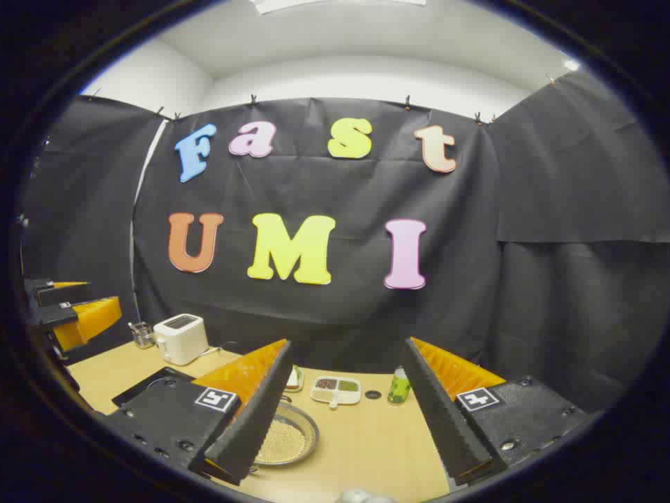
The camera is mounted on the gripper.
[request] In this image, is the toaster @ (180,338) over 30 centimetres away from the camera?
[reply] Yep
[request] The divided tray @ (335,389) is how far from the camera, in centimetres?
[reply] 59.9
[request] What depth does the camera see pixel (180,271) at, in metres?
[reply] 0.882
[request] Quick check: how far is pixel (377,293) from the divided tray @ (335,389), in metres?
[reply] 0.448
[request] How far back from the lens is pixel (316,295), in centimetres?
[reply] 88.0
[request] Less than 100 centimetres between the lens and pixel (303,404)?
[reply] Yep
